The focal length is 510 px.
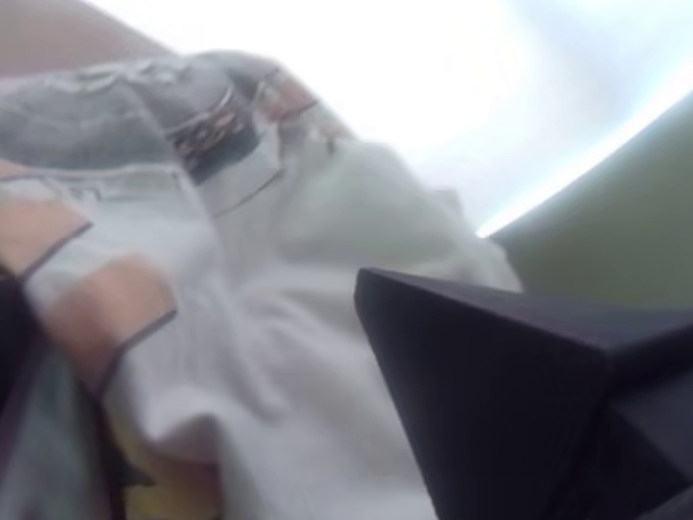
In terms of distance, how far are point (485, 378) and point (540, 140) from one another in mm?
575

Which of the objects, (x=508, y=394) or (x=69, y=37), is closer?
(x=508, y=394)

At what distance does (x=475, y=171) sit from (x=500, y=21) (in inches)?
8.07

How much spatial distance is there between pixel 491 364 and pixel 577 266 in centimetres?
78.0

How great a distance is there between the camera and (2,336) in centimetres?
7.6

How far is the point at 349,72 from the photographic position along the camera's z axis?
530 millimetres

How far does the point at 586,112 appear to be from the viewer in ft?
1.79

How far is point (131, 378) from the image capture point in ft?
0.32

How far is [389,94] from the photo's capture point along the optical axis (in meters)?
0.55

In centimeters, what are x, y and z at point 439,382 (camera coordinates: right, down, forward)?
(1.7, 2.2, 8.8)

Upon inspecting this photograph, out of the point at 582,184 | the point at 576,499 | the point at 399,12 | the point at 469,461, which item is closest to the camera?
the point at 576,499

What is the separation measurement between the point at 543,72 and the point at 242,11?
33.9 cm

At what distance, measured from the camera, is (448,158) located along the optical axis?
61.7cm

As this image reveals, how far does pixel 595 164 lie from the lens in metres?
0.61

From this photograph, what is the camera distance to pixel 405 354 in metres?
0.10

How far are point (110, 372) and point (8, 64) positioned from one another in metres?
0.20

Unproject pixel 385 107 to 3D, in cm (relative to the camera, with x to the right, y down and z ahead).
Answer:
(4.8, -17.0, 56.6)

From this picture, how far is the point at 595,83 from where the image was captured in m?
0.52

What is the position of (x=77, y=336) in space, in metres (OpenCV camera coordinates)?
(-0.052, 0.017, 0.092)

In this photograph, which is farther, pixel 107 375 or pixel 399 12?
pixel 399 12

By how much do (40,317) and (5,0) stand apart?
0.24 metres

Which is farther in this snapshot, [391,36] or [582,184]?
[582,184]

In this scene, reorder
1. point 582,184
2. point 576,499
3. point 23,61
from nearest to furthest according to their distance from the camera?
point 576,499 → point 23,61 → point 582,184
